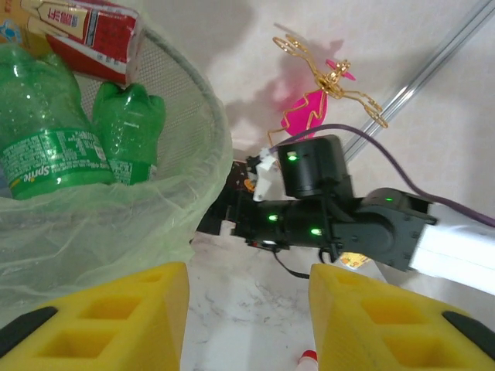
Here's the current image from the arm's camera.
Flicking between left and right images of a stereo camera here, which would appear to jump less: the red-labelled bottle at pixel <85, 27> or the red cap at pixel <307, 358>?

The red cap

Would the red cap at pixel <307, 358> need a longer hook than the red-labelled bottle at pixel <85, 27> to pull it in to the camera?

Yes

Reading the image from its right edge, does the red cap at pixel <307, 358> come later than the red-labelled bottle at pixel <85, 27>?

No

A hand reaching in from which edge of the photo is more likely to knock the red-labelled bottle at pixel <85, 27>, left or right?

Left

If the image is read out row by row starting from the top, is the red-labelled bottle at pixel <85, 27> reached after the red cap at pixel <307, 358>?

No

